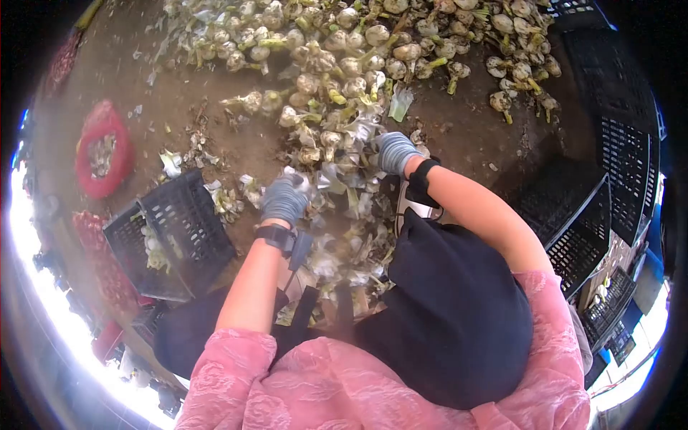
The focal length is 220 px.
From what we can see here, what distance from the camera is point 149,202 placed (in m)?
0.329

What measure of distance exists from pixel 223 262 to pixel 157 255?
0.294 meters

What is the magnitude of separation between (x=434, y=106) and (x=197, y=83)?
23.06 inches

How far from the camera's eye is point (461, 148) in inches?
17.08

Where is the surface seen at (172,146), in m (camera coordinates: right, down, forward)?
(-0.486, -0.228, 0.459)

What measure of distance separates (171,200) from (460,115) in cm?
69.2

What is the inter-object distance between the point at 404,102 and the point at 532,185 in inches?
16.35

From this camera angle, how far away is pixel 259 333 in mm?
267

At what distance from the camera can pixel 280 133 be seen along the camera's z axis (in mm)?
454

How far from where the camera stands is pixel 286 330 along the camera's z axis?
19.00 inches

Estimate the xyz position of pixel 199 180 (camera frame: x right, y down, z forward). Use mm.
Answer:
(-391, -127, 500)

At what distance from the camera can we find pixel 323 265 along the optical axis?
1.731 ft

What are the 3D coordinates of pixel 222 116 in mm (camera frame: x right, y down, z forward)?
(-292, -268, 432)

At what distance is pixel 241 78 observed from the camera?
1.261ft

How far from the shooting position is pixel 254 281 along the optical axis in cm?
29.2

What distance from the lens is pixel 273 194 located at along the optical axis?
371 mm
